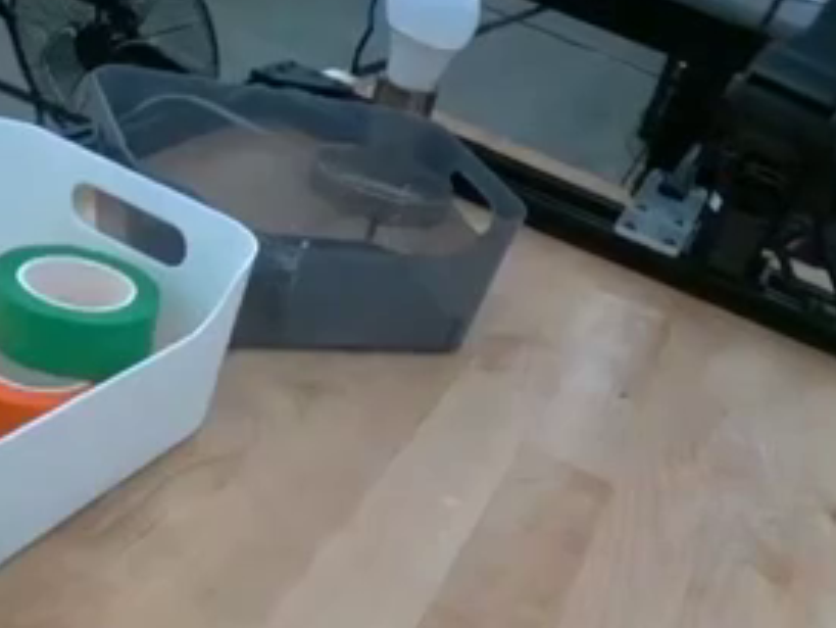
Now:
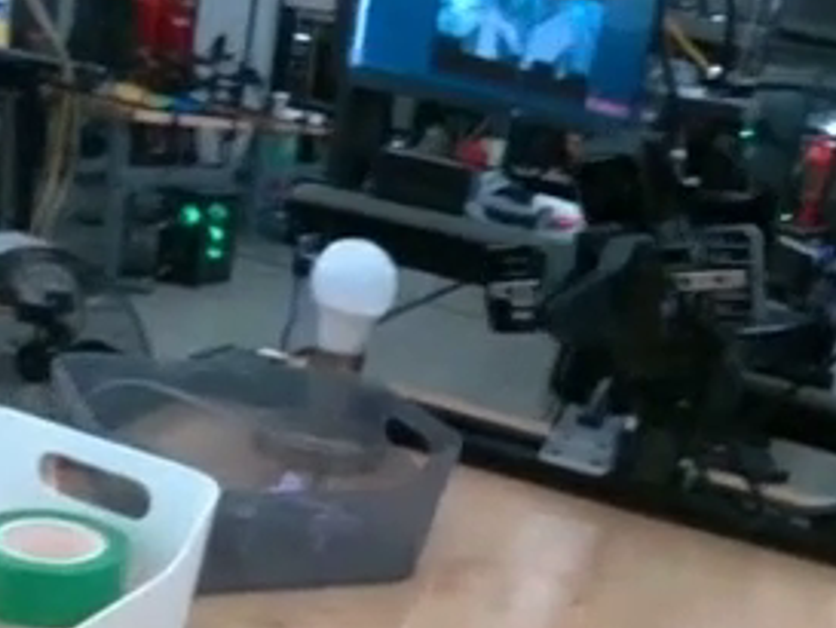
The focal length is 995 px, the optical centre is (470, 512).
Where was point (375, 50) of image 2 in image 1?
out of view
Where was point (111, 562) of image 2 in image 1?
[142, 314]
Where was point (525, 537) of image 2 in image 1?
[582, 317]
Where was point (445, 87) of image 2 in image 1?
out of view
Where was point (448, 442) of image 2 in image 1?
[512, 211]
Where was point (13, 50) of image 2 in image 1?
out of view
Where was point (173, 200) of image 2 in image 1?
out of view
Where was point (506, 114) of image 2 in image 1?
out of view
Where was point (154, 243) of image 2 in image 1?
out of view
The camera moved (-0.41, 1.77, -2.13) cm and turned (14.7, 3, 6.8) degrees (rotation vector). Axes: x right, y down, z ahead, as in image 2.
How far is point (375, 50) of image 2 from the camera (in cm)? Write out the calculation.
Same point in image 1: out of view, so can't triangulate
Estimated depth ≈ 100.5 cm
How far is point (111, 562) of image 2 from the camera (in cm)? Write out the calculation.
Same point in image 1: (142, 314)
Lens distortion: small
Corrected for the turn = (142, 314) rotated by (-14.7, -3, -6.8) degrees = (81, 614)
Parallax in y = 614 − 562 = 52 px
Pixels from centre = 614 − 512 = 102 px
Depth = (focal length × move down − pixels from centre × move ahead) ÷ parallax = (995 × 1.77 − 102 × (-2.13)) ÷ 52 = (1761.15 − (-217.26)) ÷ 52 = 1978.41 ÷ 52 = 38.0 cm
